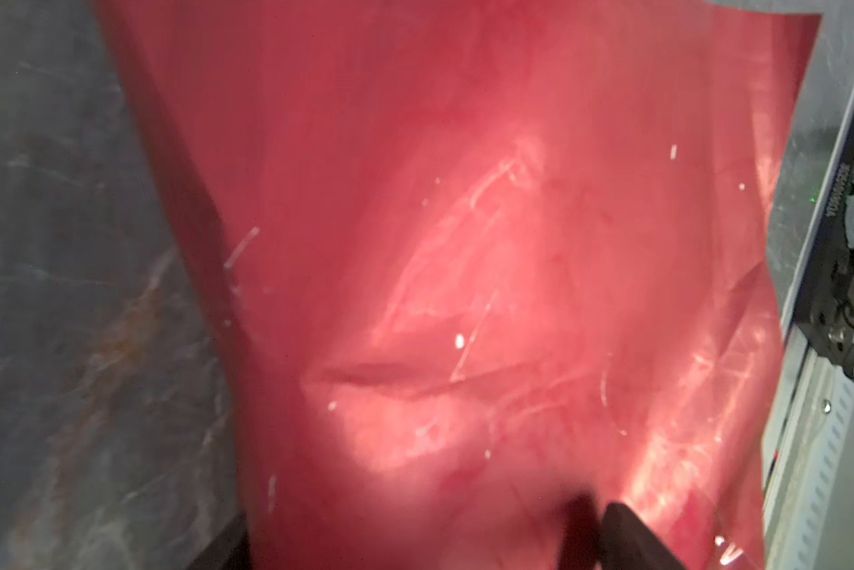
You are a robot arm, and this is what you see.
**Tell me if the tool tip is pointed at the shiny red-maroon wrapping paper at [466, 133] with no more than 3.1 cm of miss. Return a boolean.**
false

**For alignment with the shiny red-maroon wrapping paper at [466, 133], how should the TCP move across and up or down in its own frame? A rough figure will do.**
right: 1 cm / up: 7 cm

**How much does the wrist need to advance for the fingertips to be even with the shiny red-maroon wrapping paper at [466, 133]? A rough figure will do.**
1 cm

